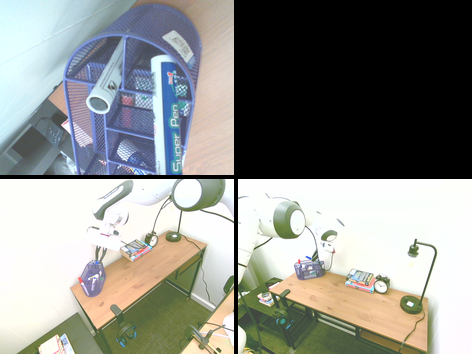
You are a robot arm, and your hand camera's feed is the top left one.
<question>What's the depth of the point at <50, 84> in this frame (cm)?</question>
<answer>55.9 centimeters</answer>
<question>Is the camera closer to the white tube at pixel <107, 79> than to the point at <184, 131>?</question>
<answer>yep</answer>
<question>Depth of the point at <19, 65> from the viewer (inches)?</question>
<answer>8.8 inches</answer>
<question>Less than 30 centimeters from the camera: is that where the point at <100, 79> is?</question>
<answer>yep</answer>
